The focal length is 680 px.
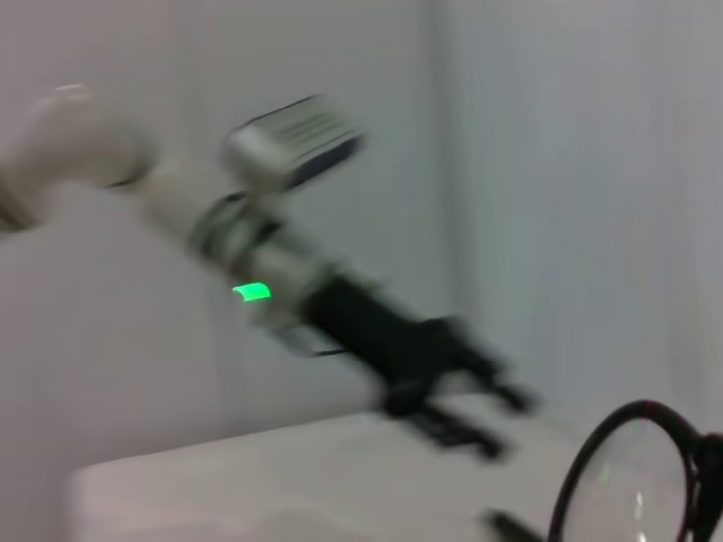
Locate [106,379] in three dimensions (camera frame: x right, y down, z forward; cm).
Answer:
(-34.2, 13.8, 89.8)

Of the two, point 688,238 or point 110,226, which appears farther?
point 110,226

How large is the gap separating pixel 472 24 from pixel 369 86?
0.17 meters

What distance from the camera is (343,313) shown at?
48.3cm

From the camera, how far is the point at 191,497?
2.498ft

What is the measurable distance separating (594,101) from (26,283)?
27.70 inches

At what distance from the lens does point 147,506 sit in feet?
2.45

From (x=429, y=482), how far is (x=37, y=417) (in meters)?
0.50

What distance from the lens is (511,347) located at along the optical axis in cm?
100.9

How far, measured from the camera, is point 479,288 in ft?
3.51

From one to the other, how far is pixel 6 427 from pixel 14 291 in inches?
6.82

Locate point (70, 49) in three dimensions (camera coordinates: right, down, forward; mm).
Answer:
(-347, -262, 803)

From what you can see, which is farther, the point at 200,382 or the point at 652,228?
the point at 200,382

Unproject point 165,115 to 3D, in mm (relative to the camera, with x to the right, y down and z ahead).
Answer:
(-254, -198, 859)

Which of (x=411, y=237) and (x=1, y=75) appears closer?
(x=1, y=75)

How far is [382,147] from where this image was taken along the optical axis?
3.268 ft

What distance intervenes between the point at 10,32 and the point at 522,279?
0.70 metres

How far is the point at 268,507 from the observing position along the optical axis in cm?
73.0

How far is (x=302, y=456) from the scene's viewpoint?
0.86m

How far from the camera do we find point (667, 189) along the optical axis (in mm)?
692

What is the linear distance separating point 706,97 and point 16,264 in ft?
2.55
